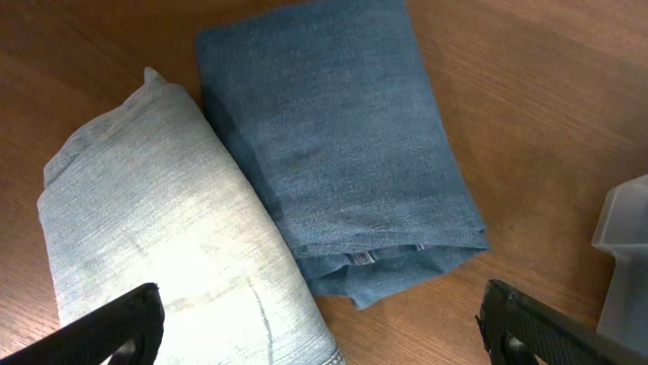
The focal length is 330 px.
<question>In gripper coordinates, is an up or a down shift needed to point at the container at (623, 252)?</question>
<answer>down</answer>
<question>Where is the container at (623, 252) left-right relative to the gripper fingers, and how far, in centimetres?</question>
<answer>right by 24 cm</answer>
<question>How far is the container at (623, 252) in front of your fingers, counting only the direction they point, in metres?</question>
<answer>0.14 m</answer>
